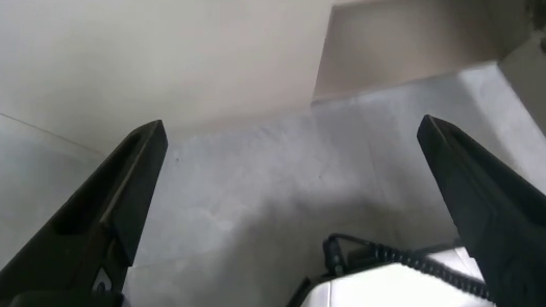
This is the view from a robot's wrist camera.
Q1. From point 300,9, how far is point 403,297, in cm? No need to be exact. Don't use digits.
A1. Thirty-seven centimetres.

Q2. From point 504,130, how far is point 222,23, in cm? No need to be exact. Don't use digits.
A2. Sixty-eight centimetres.

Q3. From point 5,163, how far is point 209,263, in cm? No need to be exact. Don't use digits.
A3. Thirty-nine centimetres.

